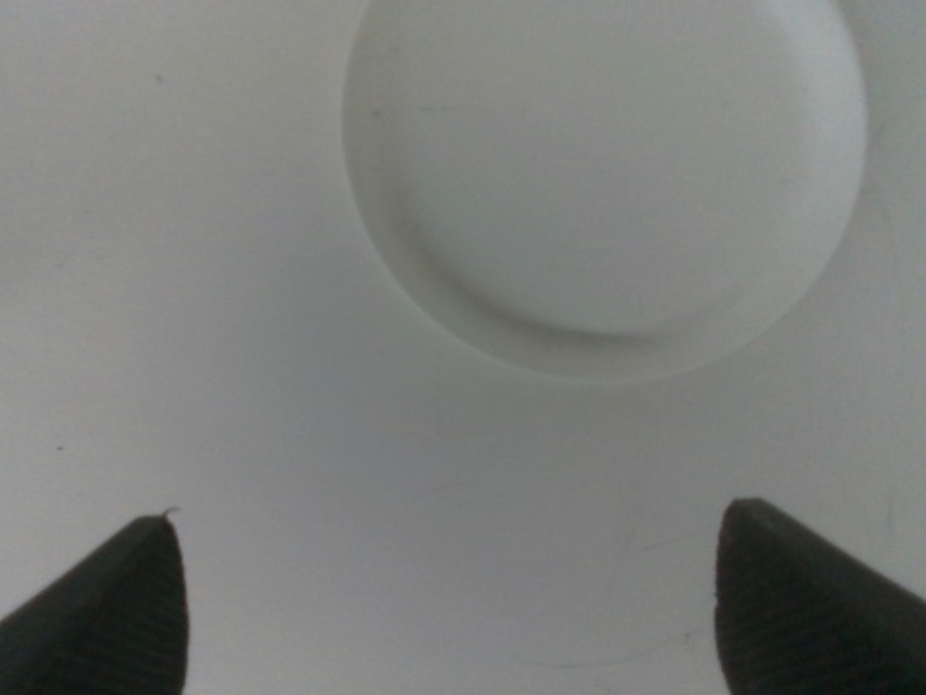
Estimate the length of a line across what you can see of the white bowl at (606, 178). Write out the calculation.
Real size: about 18.0 cm
Edge pixels: (354, 192), (857, 192)
Apparent size = 857 - 354 = 503 px
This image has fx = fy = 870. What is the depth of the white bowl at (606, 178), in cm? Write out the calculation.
Distance = focal length * real size / apparent size = 870 * 18.0 / 503 = 31.1 cm
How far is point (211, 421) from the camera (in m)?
0.302
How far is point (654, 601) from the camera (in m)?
0.310
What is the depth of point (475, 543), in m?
0.308
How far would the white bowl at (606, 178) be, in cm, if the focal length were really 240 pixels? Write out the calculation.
Distance = focal length * real size / apparent size = 240 * 18.0 / 503 = 8.6 cm
